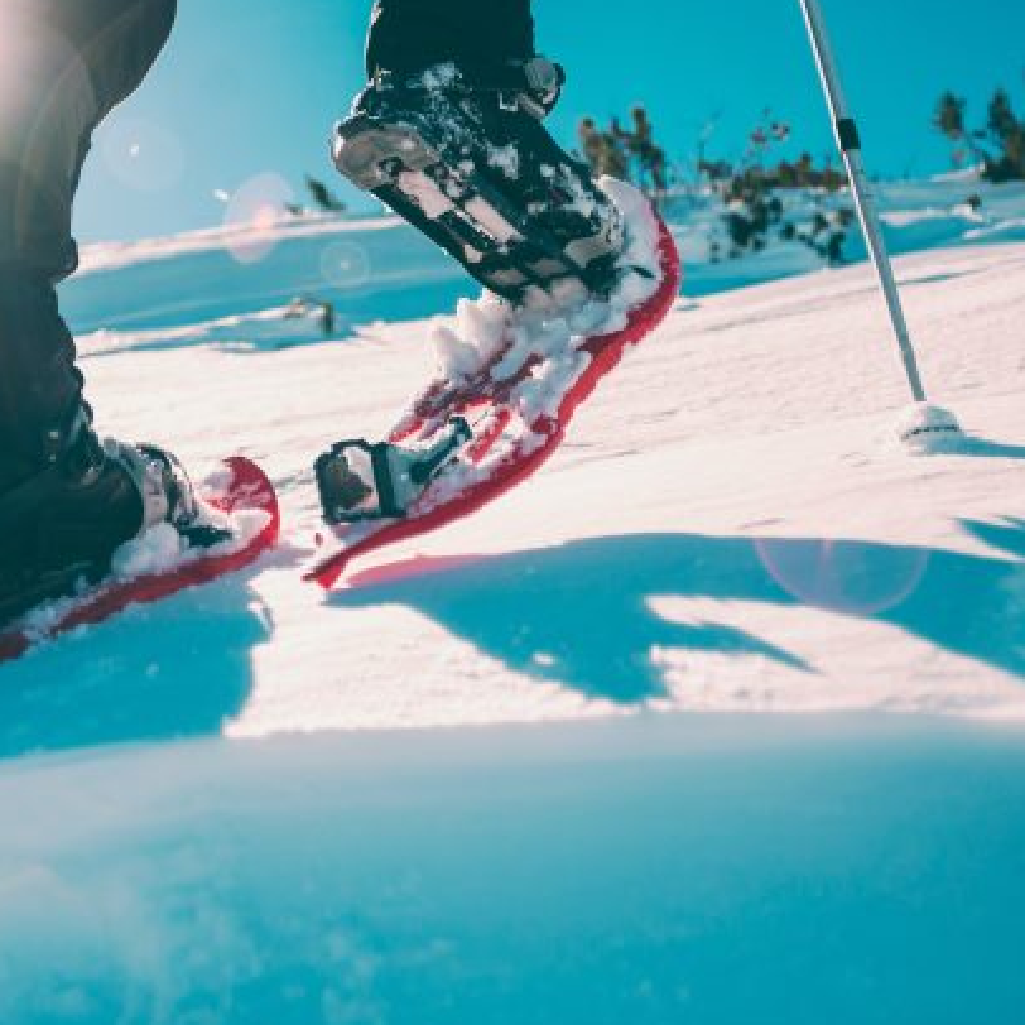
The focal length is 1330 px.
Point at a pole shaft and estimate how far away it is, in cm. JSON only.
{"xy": [816, 16], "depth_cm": 144.8}
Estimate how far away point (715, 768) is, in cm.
68.6
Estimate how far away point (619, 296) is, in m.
1.28
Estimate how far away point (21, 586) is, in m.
1.08
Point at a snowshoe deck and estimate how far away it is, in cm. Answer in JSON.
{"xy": [496, 407], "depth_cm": 127.7}
